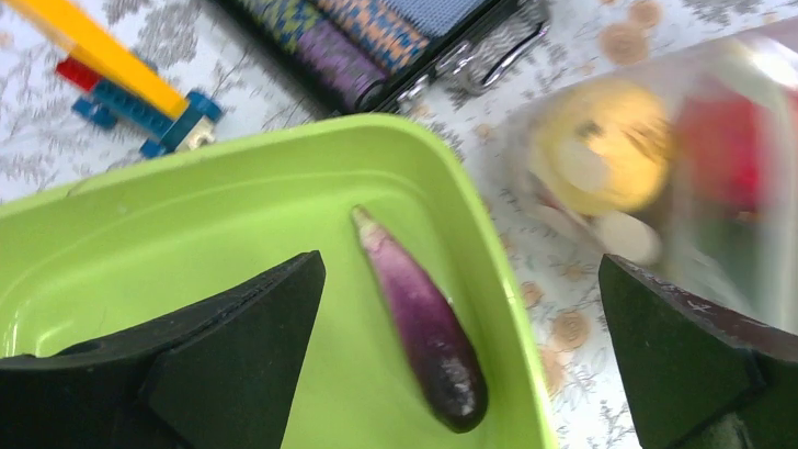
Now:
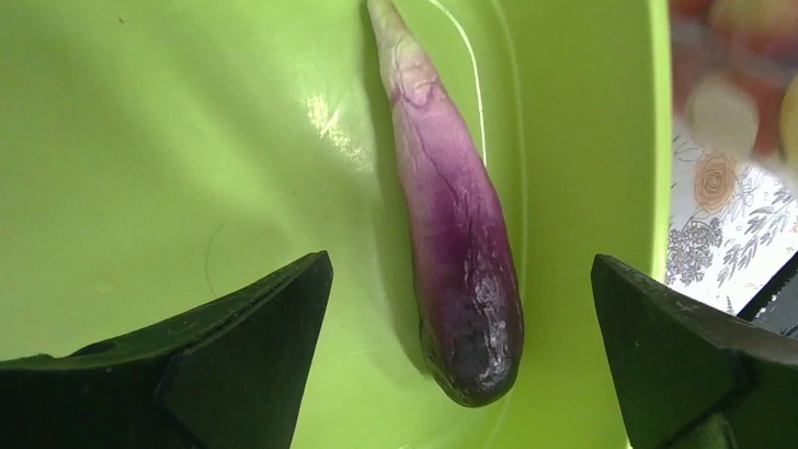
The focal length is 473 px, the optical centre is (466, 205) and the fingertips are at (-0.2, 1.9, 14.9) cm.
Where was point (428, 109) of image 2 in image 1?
[380, 251]
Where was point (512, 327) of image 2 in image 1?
[471, 373]
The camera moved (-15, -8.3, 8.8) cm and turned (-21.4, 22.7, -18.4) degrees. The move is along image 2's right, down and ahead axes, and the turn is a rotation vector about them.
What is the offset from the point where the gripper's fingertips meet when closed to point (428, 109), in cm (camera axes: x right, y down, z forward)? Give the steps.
In image 1: (380, 251)
Lens distortion: small
Corrected for the turn = (380, 251) rotated by (21.4, -22.7, 18.4) degrees = (168, -10)
Shift in x = 168 - 428 = -260 px
Pixels from centre = 168 - 466 = -298 px
Depth = (focal length × move right - pixels from centre × move ahead) / shift = (473 × (-15) - (-298) × 8.8) / (-260) = (-7095 - (-2622.4)) / (-260) = -4472.6 / (-260) = 17.2 cm
Right of the camera = (x - centre x) × depth / focal length = (428 - 466) × 17.2 / 473 = -1.4 cm
Down from the camera = (y - centre y) × depth / focal length = (109 - 205) × 17.2 / 473 = -3.5 cm
Offset = (right, down, depth) - fingertips = (-1.4, -3.5, 17.2) - (-0.2, 1.9, 14.9) = (-1.2, -5.4, 2.3) cm
If I closed now, would that point be between the fingertips? no
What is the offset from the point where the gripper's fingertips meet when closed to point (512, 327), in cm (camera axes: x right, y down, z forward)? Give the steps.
In image 1: (471, 373)
Lens distortion: small
Corrected for the turn = (471, 373) rotated by (21.4, -22.7, 18.4) degrees = (252, 158)
Shift in x = 252 - 512 = -260 px
Pixels from centre = 252 - 466 = -214 px
Depth = (focal length × move right - pixels from centre × move ahead) / shift = (473 × (-15) - (-214) × 8.8) / (-260) = (-7095 - (-1883.2)) / (-260) = -5211.8 / (-260) = 20.0 cm
Right of the camera = (x - centre x) × depth / focal length = (512 - 466) × 20.0 / 473 = 1.9 cm
Down from the camera = (y - centre y) × depth / focal length = (327 - 205) × 20.0 / 473 = 5.2 cm
Offset = (right, down, depth) - fingertips = (1.9, 5.2, 20.0) - (-0.2, 1.9, 14.9) = (2.1, 3.3, 5.1) cm
If I closed now, would that point be between the fingertips? no
